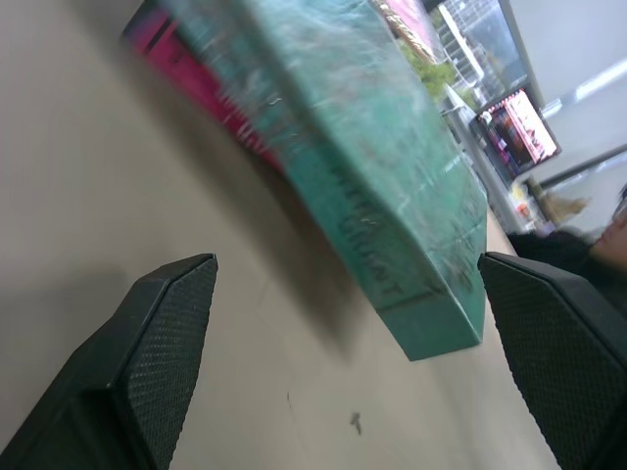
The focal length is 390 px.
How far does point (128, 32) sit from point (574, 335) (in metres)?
0.160

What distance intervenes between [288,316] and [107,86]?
0.095 metres

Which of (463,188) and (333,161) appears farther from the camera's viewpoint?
(463,188)

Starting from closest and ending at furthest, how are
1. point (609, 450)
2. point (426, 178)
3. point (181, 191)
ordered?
point (609, 450), point (181, 191), point (426, 178)

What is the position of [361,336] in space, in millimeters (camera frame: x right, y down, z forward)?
(21, 43, 165)

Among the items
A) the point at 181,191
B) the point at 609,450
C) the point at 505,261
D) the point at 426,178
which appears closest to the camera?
the point at 609,450

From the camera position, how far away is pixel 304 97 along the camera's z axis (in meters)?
0.126

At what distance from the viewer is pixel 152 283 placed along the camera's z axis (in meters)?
0.073

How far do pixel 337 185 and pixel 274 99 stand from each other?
0.036 meters

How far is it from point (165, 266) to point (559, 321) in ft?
0.255

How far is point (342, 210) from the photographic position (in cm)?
14.0

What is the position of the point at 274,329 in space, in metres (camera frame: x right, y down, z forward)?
(-0.013, 0.031, 0.129)

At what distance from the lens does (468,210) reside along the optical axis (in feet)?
0.644

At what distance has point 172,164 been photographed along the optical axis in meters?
0.127

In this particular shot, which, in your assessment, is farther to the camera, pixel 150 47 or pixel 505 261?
pixel 150 47

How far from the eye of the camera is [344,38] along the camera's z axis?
0.162m

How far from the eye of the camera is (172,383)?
7.1cm

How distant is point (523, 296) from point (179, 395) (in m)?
0.072

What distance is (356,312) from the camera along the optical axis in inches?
6.68

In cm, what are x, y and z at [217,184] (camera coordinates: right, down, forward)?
(-3.4, -1.9, 13.9)

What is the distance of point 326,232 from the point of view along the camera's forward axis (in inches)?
5.85

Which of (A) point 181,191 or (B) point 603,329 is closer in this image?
(B) point 603,329

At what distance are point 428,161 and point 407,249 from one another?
0.058 metres
